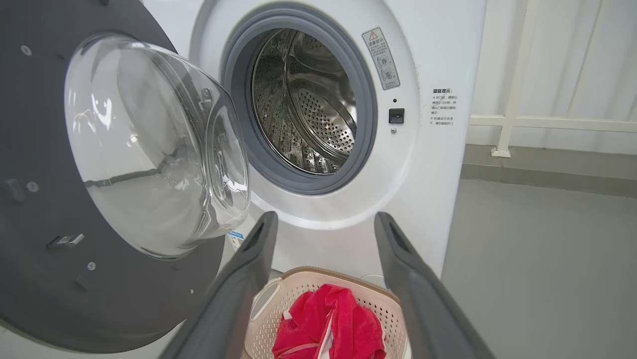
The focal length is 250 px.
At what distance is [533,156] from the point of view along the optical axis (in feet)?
3.351

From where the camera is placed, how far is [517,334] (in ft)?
1.581

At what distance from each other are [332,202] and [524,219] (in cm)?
73.8

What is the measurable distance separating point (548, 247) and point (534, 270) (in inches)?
4.91

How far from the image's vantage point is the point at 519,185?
0.977m

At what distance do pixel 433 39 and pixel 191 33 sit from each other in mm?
417

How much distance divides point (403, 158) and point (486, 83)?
91.8cm

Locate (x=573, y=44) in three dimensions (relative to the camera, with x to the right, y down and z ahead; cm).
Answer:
(93.4, -48.6, 81.9)

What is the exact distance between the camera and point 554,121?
2.910ft

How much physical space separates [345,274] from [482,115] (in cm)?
95.4

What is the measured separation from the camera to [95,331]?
0.654 ft

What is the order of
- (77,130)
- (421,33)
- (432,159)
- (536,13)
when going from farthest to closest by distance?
(536,13) → (432,159) → (421,33) → (77,130)

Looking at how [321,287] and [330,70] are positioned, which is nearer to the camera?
[321,287]

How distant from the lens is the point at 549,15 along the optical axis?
817mm

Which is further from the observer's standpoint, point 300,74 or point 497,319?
point 300,74

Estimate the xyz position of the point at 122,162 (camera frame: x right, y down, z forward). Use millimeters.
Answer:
(-183, -15, 226)

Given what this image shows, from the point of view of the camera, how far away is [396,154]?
390 mm

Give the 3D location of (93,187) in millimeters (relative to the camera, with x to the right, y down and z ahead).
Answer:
(-188, 8, 201)

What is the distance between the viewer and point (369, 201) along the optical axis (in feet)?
1.499

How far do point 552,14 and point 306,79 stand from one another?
36.57 inches

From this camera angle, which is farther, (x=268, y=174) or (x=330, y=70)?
(x=330, y=70)

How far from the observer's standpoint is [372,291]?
470 mm

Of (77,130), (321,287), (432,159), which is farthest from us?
(321,287)
